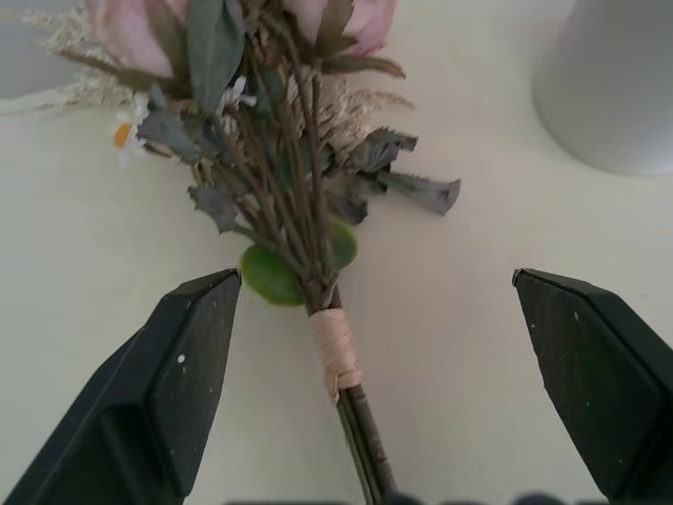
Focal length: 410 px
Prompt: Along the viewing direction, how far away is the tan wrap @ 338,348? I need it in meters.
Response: 0.14 m

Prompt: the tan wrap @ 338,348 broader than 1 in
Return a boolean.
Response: false

